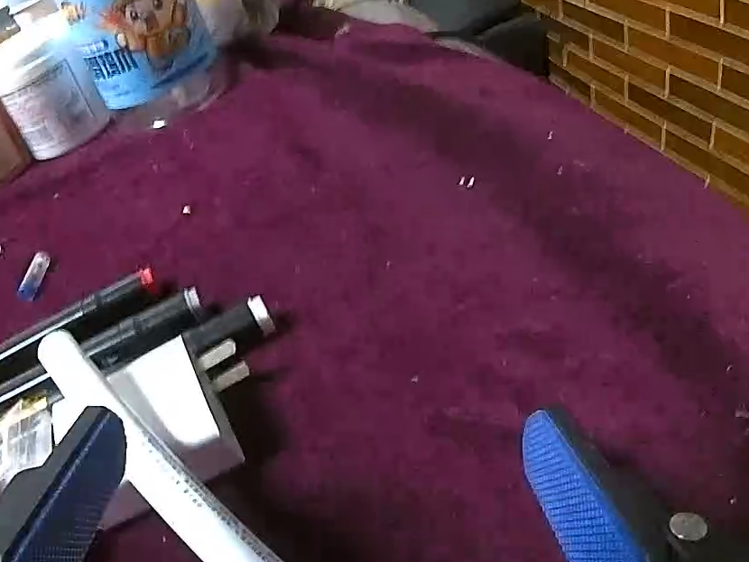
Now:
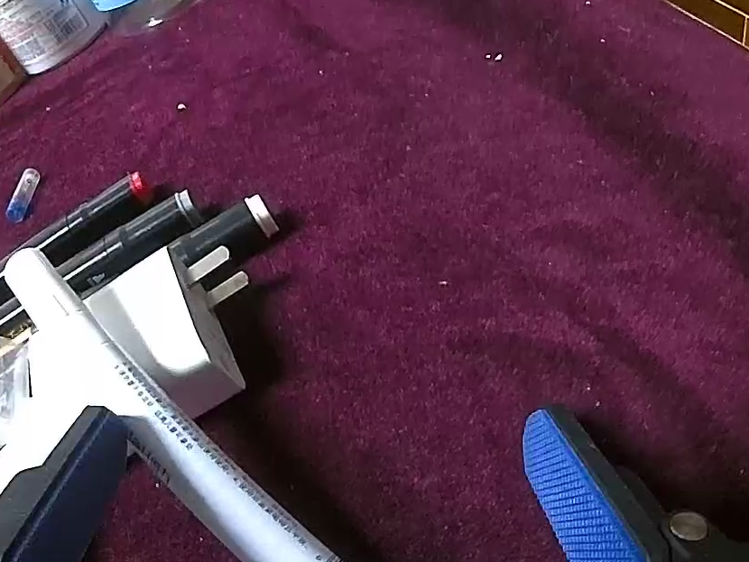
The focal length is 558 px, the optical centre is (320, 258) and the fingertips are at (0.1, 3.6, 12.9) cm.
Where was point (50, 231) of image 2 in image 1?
[65, 313]
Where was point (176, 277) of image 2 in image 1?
[191, 364]
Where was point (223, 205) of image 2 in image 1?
[226, 303]
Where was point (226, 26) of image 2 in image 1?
[227, 136]
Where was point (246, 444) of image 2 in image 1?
[244, 503]
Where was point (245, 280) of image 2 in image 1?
[247, 370]
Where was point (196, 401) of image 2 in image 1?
[204, 468]
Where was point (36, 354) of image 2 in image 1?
[56, 417]
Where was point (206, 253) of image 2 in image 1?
[214, 345]
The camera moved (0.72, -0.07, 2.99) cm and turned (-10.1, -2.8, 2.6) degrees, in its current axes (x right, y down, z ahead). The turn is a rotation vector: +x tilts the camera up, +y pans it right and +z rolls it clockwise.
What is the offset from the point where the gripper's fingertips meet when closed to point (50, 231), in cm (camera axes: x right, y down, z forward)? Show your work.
Match in image 1: (65, 313)
Lens distortion: large, but it mostly cancels out here
Corrected for the turn = (65, 313) rotated by (10.1, 2.8, -2.6) degrees = (99, 225)
Disparity in x = 99 - 50 = 49 px
Pixels from centre = 99 - 320 = -221 px
Depth = (focal length * move right - pixels from centre * move ahead) / disparity = (558 * 0.72 - (-221) * 2.99) / 49 = (401.76 - (-660.79)) / 49 = 1062.55 / 49 = 21.7 cm
Right of the camera ~ -11.5 cm
Down from the camera ~ -1.1 cm
Offset = (right, down, depth) - fingertips = (-11.5, -1.1, 21.7) - (0.1, 3.6, 12.9) = (-11.6, -4.7, 8.8) cm
Is that point where the fingertips would close? no
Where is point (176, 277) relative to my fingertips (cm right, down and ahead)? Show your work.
Match in image 1: (191, 364)
Lens distortion: small
Corrected for the turn = (191, 364) rotated by (10.1, 2.8, -2.6) degrees = (224, 269)
Disparity in x = 224 - 176 = 48 px
Pixels from centre = 224 - 320 = -96 px
Depth = (focal length * move right - pixels from centre * move ahead) / disparity = (558 * 0.72 - (-96) * 2.99) / 48 = (401.76 - (-287.04)) / 48 = 688.8 / 48 = 14.3 cm
Right of the camera = (x - centre x) * depth / focal length = (176 - 320) * 14.3 / 558 = -3.7 cm
Down from the camera = (y - centre y) * depth / focal length = (277 - 258) * 14.3 / 558 = 0.5 cm
Offset = (right, down, depth) - fingertips = (-3.7, 0.5, 14.3) - (0.1, 3.6, 12.9) = (-3.8, -3.1, 1.4) cm
Is that point where the fingertips would close? no
